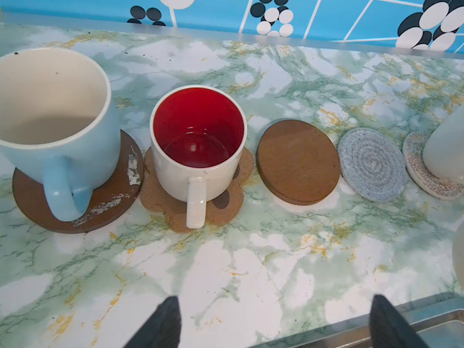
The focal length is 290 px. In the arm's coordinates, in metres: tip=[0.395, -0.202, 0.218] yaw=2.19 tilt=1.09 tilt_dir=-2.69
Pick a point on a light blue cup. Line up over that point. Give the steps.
Light blue cup: at (44, 119)
Going straight down, the gripper lands at: (202, 339)
Error right in the picture ≈ -0.162 m
Error up in the picture ≈ 0.150 m
Picture right, in the arm's axes = (cos(yaw), sin(yaw)) = (cos(2.19), sin(2.19)) = (-0.580, 0.814)
Picture up, in the arm's axes = (-sin(yaw), cos(yaw)) = (-0.814, -0.580)
Move = error right · picture right + error up · picture up = -0.162 · (-0.580, 0.814) + 0.150 · (-0.814, -0.580) = (-0.028, -0.219) m
Goal = tip + move = (0.395, -0.202) + (-0.028, -0.219) = (0.367, -0.421) m
Distance to move = √((-0.028)² + (-0.219)²) = 0.221 m
Already lined up (within 0.02 m)? 0.221 ≥ 0.02, so no
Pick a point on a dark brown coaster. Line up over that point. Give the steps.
Dark brown coaster: at (111, 204)
Going straight down, the gripper lands at: (202, 339)
Error right in the picture ≈ -0.103 m
Error up in the picture ≈ 0.105 m
Picture right, in the arm's axes = (cos(yaw), sin(yaw)) = (cos(2.19), sin(2.19)) = (-0.580, 0.814)
Picture up, in the arm's axes = (-sin(yaw), cos(yaw)) = (-0.814, -0.580)
Move = error right · picture right + error up · picture up = -0.103 · (-0.580, 0.814) + 0.105 · (-0.814, -0.580) = (-0.026, -0.145) m
Goal = tip + move = (0.395, -0.202) + (-0.026, -0.145) = (0.369, -0.347) m
Distance to move = √((-0.026)² + (-0.145)²) = 0.147 m
Already lined up (within 0.02 m)? 0.147 ≥ 0.02, so no
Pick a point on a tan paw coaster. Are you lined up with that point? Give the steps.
Tan paw coaster: at (156, 200)
Going straight down, the gripper lands at: (202, 339)
Error right in the picture ≈ -0.063 m
Error up in the picture ≈ 0.116 m
Picture right, in the arm's axes = (cos(yaw), sin(yaw)) = (cos(2.19), sin(2.19)) = (-0.580, 0.814)
Picture up, in the arm's axes = (-sin(yaw), cos(yaw)) = (-0.814, -0.580)
Move = error right · picture right + error up · picture up = -0.063 · (-0.580, 0.814) + 0.116 · (-0.814, -0.580) = (-0.058, -0.119) m
Goal = tip + move = (0.395, -0.202) + (-0.058, -0.119) = (0.337, -0.321) m
Distance to move = √((-0.058)² + (-0.119)²) = 0.132 m
Lined up (within 0.02 m)? 0.132 ≥ 0.02, so no
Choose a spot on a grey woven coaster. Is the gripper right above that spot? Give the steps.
Grey woven coaster: at (372, 164)
Going straight down, the gripper lands at: (202, 339)
Error right in the picture ≈ 0.206 m
Error up in the picture ≈ 0.192 m
Picture right, in the arm's axes = (cos(yaw), sin(yaw)) = (cos(2.19), sin(2.19)) = (-0.580, 0.814)
Picture up, in the arm's axes = (-sin(yaw), cos(yaw)) = (-0.814, -0.580)
Move = error right · picture right + error up · picture up = 0.206 · (-0.580, 0.814) + 0.192 · (-0.814, -0.580) = (-0.276, 0.056) m
Goal = tip + move = (0.395, -0.202) + (-0.276, 0.056) = (0.119, -0.146) m
Distance to move = √((-0.276)² + 0.056²) = 0.282 m
Lined up (within 0.02 m)? 0.282 ≥ 0.02, so no
